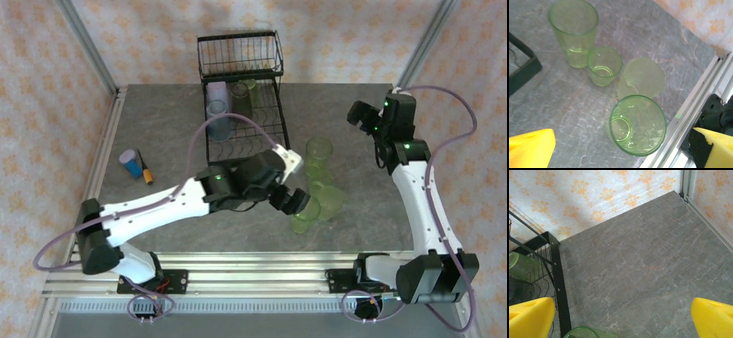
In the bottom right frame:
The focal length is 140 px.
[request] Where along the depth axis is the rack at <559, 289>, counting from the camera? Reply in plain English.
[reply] The rack at <559, 289> has a depth from the camera of 38.8 cm.
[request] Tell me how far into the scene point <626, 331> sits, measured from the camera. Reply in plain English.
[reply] Point <626, 331> has a depth from the camera of 33.2 cm.
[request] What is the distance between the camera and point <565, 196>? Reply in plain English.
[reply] Along the camera's viewing axis, point <565, 196> is 43.0 cm out.
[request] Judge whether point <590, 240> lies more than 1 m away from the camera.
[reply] no
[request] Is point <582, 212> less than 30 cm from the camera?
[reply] no
